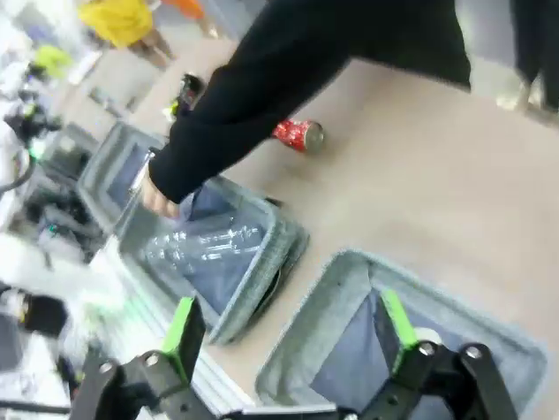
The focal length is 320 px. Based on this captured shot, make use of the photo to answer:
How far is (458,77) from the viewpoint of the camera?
0.585 metres

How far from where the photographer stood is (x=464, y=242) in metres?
0.370

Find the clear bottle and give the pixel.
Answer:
[205,244]

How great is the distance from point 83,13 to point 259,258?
221.3cm

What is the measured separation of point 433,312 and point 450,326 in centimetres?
2.9

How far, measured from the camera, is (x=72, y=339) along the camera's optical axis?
87.6 cm

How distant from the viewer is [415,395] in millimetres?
80

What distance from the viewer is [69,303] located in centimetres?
78.1

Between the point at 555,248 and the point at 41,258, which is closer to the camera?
the point at 555,248

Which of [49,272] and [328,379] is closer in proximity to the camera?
[328,379]

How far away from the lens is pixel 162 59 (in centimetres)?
216.8

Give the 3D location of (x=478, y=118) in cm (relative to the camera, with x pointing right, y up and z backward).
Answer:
(30.8, 14.3, -41.9)

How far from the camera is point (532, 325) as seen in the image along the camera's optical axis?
0.935ft

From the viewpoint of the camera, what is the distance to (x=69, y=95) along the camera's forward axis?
1.880m

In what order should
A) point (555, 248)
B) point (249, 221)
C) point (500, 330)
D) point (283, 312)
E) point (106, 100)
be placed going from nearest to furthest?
1. point (500, 330)
2. point (555, 248)
3. point (283, 312)
4. point (249, 221)
5. point (106, 100)

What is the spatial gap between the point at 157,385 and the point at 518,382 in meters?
0.375

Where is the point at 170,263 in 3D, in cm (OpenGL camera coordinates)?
(-20.9, -10.1, -58.7)

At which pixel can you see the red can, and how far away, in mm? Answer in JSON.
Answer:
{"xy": [299, 136], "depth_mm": 505}

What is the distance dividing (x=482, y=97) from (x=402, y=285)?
331 mm
